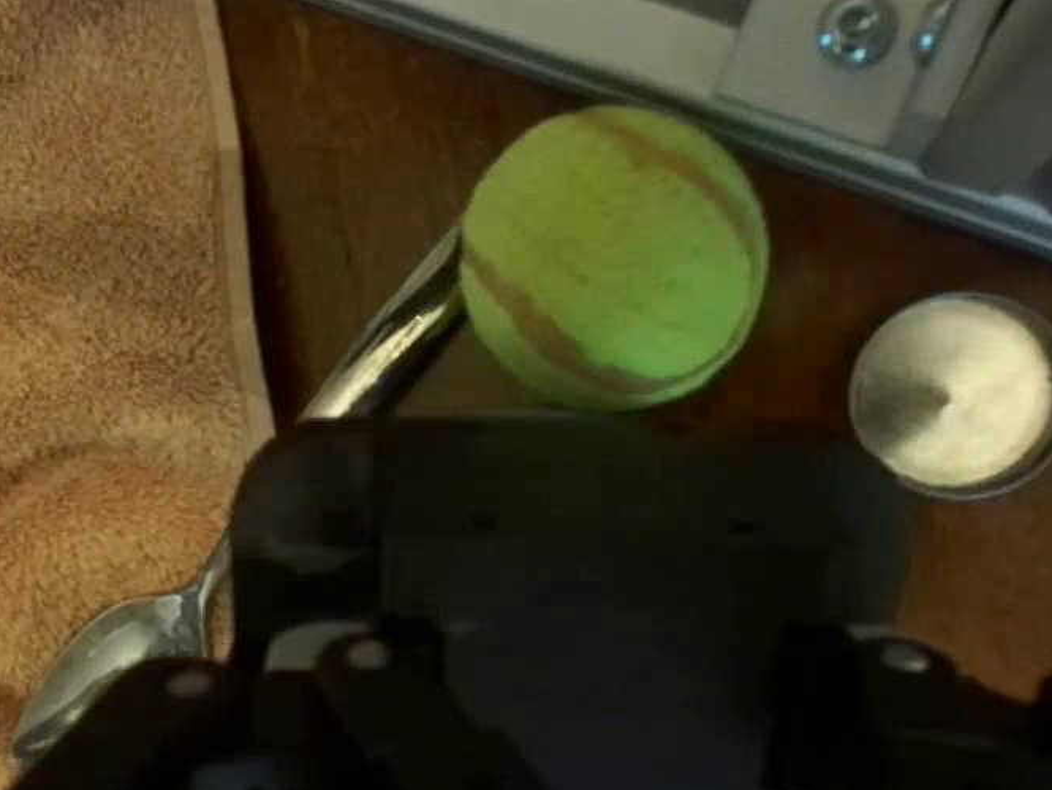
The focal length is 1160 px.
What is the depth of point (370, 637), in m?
0.128
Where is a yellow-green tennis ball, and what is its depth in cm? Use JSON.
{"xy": [617, 260], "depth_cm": 20.0}
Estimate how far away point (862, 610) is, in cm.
14.5
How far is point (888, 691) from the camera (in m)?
0.117
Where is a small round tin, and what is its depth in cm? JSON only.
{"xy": [965, 396], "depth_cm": 25.4}
